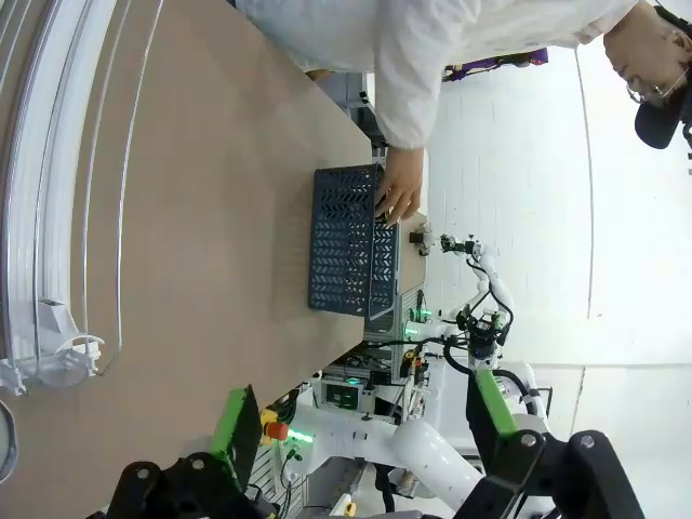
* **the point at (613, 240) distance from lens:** 3.572 m.
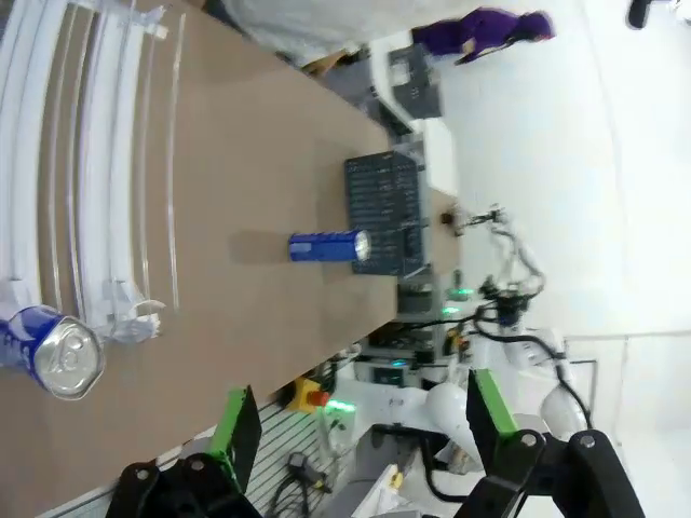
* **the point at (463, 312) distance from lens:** 2.920 m.
